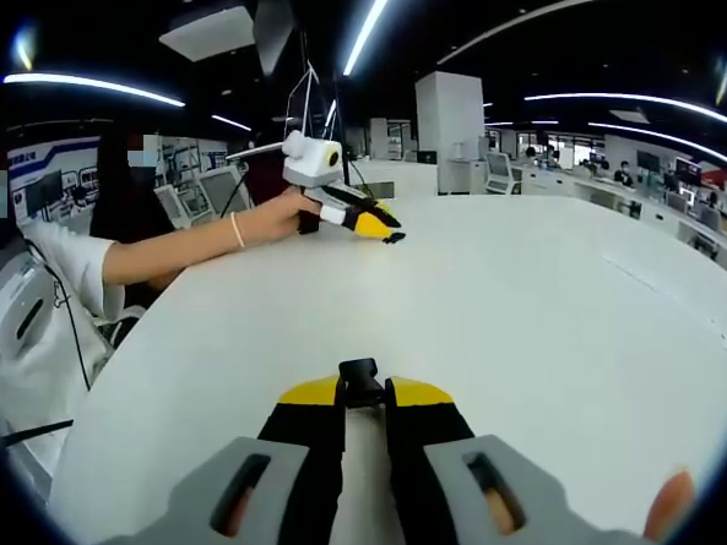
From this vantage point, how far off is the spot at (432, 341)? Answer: 15.6 centimetres
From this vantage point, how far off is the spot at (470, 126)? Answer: 398.4 centimetres
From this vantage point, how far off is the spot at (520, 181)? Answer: 246.6 centimetres
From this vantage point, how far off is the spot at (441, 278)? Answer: 23.0 centimetres
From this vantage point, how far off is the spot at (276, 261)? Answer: 29.6 centimetres
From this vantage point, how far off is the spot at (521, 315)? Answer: 16.7 centimetres
